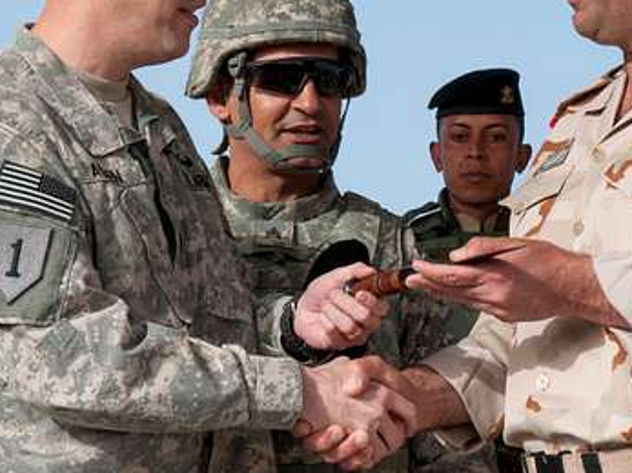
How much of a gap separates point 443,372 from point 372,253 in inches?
33.8

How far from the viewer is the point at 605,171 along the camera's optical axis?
458 centimetres

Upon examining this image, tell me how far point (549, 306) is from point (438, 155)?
16.4 ft

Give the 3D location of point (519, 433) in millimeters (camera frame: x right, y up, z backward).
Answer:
(448, -434, -4598)

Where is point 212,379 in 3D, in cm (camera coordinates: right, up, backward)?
(-22, -30, -442)

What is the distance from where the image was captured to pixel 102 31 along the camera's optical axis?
4776 millimetres

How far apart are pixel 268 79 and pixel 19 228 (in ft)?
5.41

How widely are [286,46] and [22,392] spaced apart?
6.07 ft

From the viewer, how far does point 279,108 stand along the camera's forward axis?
5.85m

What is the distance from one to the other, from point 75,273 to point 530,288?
3.09 feet

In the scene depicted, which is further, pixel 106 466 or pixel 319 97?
pixel 319 97

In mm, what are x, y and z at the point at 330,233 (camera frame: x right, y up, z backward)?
(41, 8, -5819)

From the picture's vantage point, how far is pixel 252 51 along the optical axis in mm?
5930

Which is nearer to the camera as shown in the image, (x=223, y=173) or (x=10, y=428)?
(x=10, y=428)

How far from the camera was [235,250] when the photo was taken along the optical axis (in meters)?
5.20

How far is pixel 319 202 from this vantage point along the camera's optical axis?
19.4ft

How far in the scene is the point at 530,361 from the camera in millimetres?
4607

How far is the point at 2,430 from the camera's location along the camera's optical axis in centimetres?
445

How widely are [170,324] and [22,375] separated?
0.47 m

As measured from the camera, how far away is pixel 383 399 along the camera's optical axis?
191 inches

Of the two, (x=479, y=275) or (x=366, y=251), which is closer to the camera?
(x=479, y=275)
